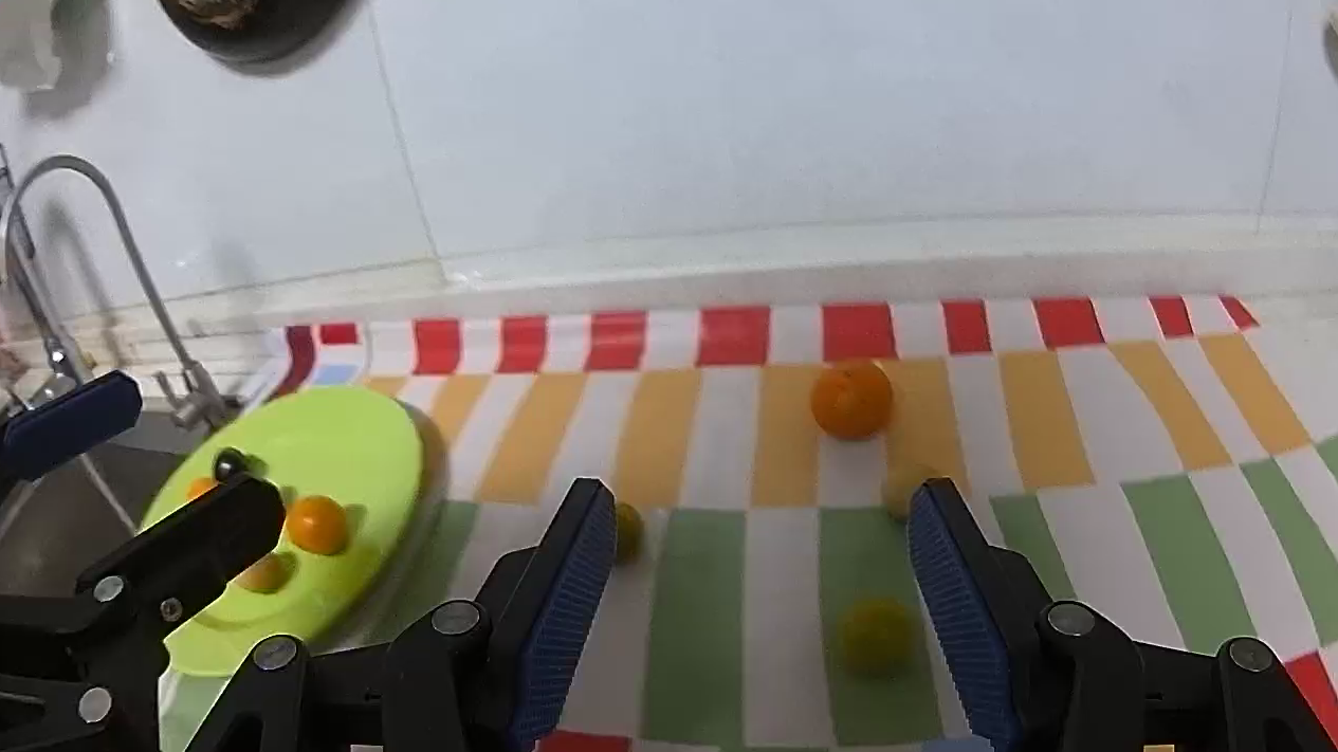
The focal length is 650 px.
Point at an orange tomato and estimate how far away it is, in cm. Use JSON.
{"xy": [855, 393], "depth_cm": 31.2}
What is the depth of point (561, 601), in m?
0.09
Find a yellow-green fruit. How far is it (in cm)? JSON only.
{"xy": [878, 627], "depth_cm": 21.0}
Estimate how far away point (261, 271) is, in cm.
42.3
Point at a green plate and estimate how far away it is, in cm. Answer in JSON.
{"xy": [349, 446], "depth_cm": 32.8}
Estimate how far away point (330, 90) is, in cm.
34.5
